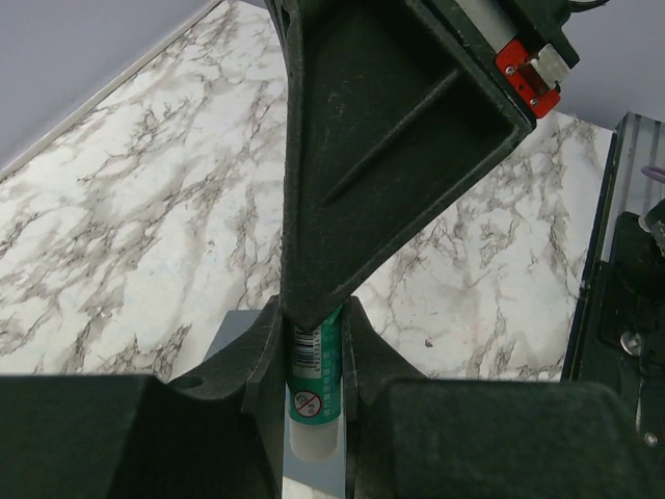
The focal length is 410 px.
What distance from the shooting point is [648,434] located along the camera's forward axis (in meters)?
0.03

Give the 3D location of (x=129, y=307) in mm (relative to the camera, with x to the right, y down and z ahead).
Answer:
(-227, 58, 445)

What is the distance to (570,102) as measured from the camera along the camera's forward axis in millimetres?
652

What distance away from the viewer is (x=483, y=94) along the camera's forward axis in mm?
98

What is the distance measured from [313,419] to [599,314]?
1.504ft

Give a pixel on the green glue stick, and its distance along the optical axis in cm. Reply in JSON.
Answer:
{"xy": [312, 379], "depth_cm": 12.6}

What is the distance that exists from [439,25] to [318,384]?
0.10 metres

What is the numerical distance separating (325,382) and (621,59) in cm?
69.4

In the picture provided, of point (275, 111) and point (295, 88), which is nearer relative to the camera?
point (295, 88)

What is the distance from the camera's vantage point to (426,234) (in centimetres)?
51.5

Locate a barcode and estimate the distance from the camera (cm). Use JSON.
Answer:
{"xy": [306, 346], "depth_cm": 12.3}

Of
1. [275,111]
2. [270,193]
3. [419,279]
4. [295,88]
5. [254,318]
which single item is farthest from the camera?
[275,111]

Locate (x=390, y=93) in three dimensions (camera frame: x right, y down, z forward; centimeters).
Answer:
(1.4, -4.3, 10.8)

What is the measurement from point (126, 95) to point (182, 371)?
443 millimetres

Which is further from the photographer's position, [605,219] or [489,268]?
[605,219]

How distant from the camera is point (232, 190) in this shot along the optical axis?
1.744ft

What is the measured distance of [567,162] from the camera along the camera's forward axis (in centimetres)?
59.0

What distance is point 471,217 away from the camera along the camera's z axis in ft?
1.74

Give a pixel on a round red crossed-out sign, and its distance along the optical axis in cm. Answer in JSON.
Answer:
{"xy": [304, 405], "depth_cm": 12.9}

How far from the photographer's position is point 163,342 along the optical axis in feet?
1.40
